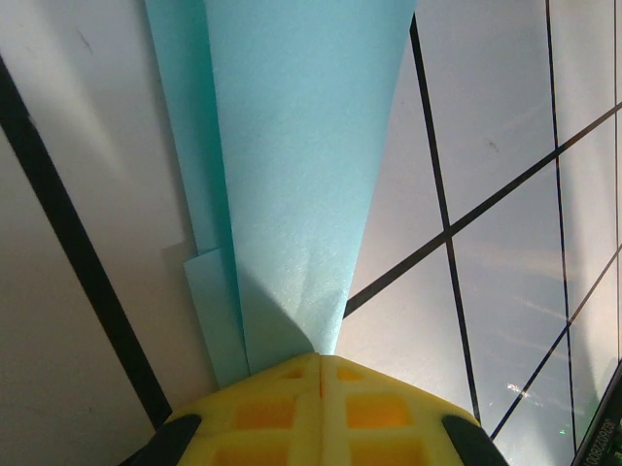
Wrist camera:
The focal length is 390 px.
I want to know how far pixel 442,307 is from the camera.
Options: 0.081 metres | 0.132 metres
0.132 metres
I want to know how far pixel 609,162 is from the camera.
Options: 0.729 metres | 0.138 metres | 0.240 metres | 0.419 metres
0.240 metres
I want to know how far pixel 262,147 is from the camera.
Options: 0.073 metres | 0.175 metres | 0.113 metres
0.073 metres
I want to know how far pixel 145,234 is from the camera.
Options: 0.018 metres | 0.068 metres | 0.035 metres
0.068 metres
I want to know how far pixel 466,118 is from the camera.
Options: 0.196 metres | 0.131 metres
0.131 metres
